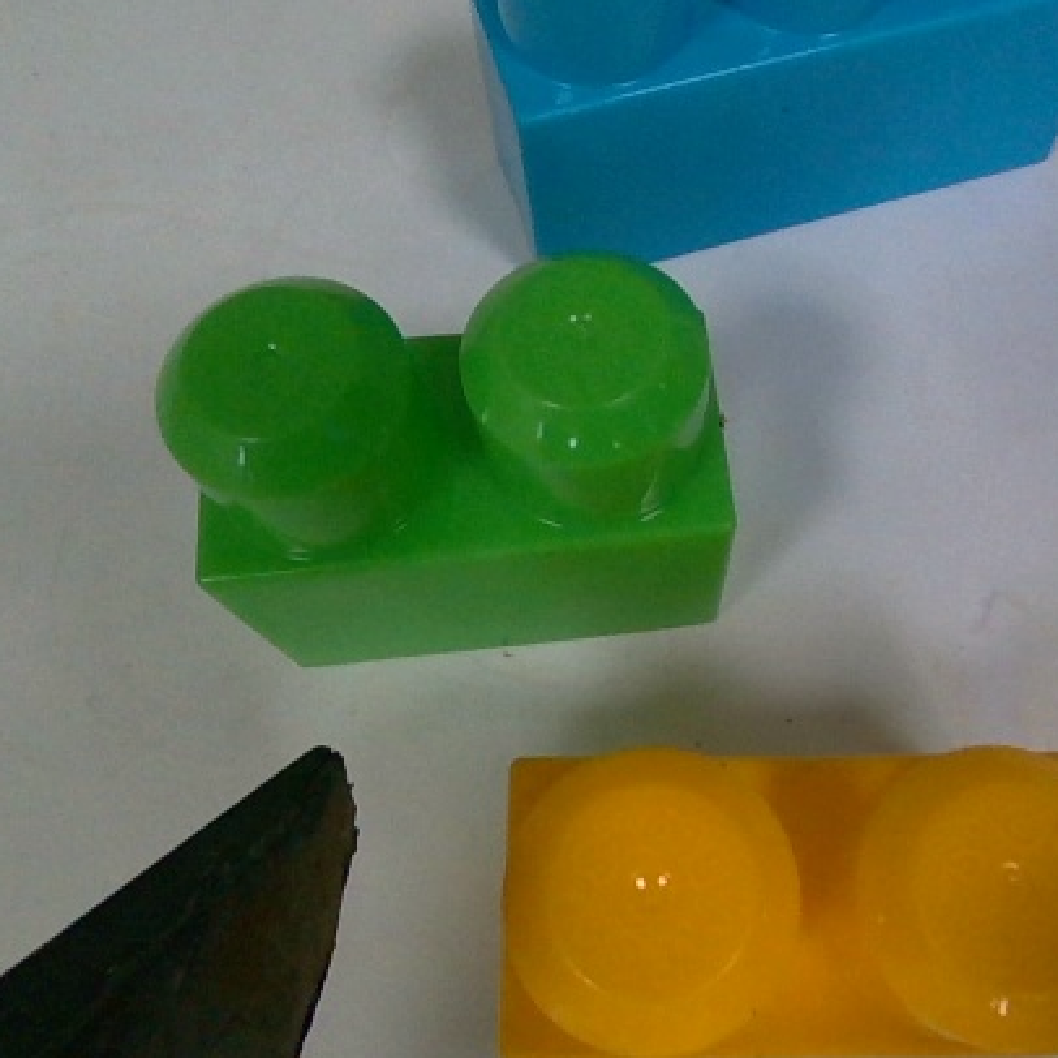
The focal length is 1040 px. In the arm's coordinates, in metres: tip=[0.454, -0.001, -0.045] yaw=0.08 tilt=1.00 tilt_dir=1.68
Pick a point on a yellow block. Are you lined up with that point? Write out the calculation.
Yellow block: pixel (814, 905)
Where the gripper would land if it went straight down: (776, 802)
Gap right in the image ≈ 0.003 m
Gap up in the image ≈ -0.010 m
Image right, in the arm's axes = (cos(yaw), sin(yaw)) = (cos(0.08), sin(0.08)) = (0.997, 0.080)
Image up, in the arm's axes = (-sin(yaw), cos(yaw)) = (-0.080, 0.997)
Move = gap right × image right + gap up × image up = 0.003 × (0.997, 0.080) + (-0.010) × (-0.080, 0.997) = (0.004, -0.010) m
Goal = tip + move = (0.454, -0.001) + (0.004, -0.010) = (0.458, -0.011) m
Length of the move = √(0.004² + (-0.010)²) = 0.011 m
Lined up (within 0.02 m)? 0.011 < 0.02, so yes
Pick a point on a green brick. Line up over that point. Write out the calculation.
Green brick: pixel (472, 467)
Where the gripper would land if it went straight down: (776, 802)
Gap right in the image ≈ -0.034 m
Gap up in the image ≈ 0.038 m
Image right, in the arm's axes = (cos(yaw), sin(yaw)) = (cos(0.08), sin(0.08)) = (0.997, 0.080)
Image up, in the arm's axes = (-sin(yaw), cos(yaw)) = (-0.080, 0.997)
Move = gap right × image right + gap up × image up = -0.034 × (0.997, 0.080) + 0.038 × (-0.080, 0.997) = (-0.037, 0.035) m
Goal = tip + move = (0.454, -0.001) + (-0.037, 0.035) = (0.417, 0.034) m
Length of the move = √((-0.037)² + 0.035²) = 0.051 m
Lined up before the move (within 0.02 m)? 0.051 ≥ 0.02, so no
